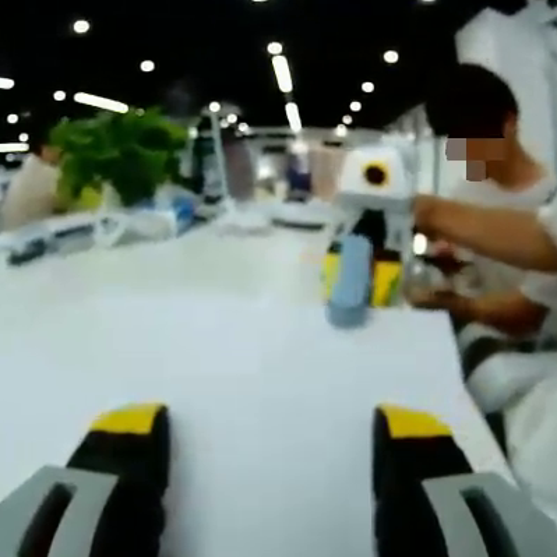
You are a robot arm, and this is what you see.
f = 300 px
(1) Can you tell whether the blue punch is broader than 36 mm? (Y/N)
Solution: N
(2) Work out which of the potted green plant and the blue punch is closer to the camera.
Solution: the blue punch
